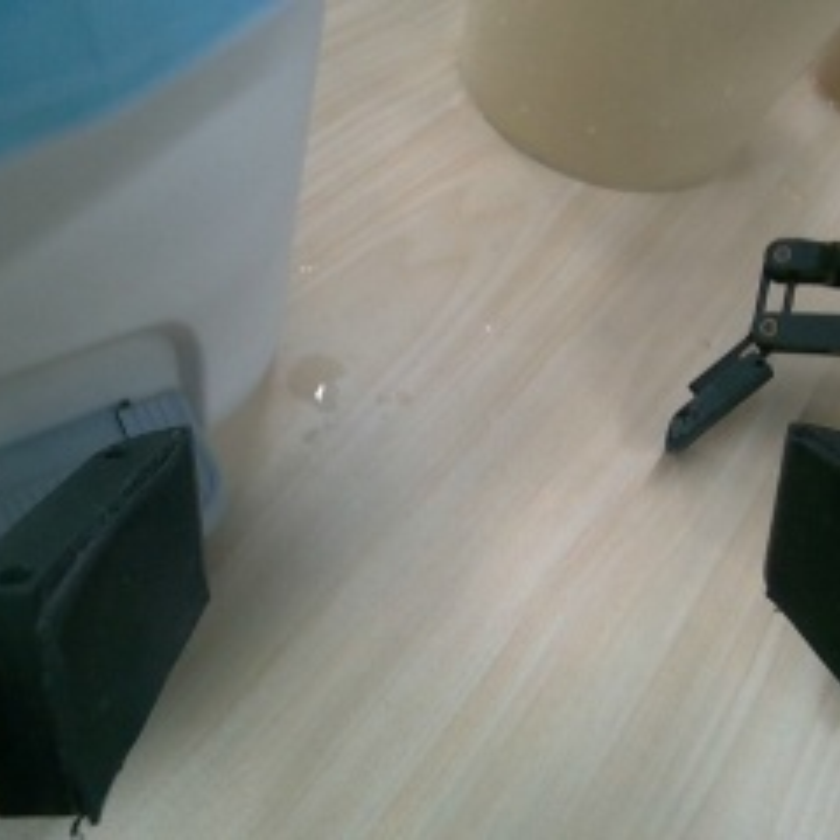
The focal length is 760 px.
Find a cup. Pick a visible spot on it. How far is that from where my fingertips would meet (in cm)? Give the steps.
Where the fingertips would meet: at (477, 471), depth ~ 11.4 cm
Cup: at (628, 89), depth ~ 27.3 cm
Forward = object depth - fingertip depth = 27.3 - 11.4 = 15.9 cm
Right of the fingertips ~ 6.8 cm
Down from the fingertips ~ -12.7 cm
Total distance = sqrt(forward**2 + right**2 + down**2) = sqrt(15.9**2 + 6.8**2 + (-12.7)**2) = 21.5 cm
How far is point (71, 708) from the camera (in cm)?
6.7
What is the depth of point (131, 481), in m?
0.081
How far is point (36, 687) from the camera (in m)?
0.064
